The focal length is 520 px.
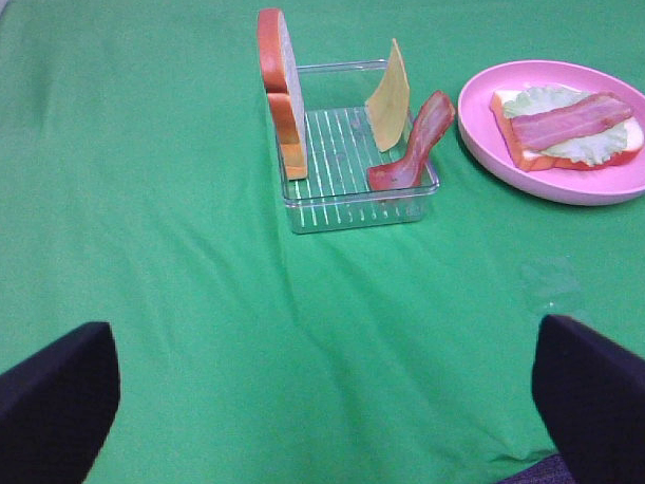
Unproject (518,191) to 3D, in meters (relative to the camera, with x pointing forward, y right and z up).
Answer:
(0.500, 0.189, 0.048)

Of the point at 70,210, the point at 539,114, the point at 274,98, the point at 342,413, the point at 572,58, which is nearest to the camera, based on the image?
the point at 342,413

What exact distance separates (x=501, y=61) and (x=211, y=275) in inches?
17.50

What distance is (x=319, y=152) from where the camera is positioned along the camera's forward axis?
0.529 meters

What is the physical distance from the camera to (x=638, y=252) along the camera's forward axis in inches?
18.01

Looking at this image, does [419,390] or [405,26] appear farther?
[405,26]

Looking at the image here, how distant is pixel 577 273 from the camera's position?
0.443 m

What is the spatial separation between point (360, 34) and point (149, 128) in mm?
301

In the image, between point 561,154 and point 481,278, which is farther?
point 561,154

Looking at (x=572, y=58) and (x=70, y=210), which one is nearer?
(x=70, y=210)

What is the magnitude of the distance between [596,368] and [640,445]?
0.015 m

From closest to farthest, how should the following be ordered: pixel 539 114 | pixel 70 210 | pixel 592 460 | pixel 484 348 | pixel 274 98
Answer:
pixel 592 460 < pixel 484 348 < pixel 274 98 < pixel 70 210 < pixel 539 114

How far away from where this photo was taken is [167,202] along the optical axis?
486 mm

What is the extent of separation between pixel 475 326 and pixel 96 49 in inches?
21.66

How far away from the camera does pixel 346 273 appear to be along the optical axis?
43.9 cm

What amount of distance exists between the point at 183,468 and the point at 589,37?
67.8cm

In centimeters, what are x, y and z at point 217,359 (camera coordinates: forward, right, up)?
(39.2, -7.7, -8.7)

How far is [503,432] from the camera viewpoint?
36.2cm

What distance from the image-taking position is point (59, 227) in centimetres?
46.6

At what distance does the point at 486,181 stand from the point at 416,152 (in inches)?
3.36

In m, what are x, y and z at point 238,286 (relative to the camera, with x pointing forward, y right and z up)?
(0.430, -0.069, -0.037)

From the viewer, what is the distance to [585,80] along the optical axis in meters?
0.575

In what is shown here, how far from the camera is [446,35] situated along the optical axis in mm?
668
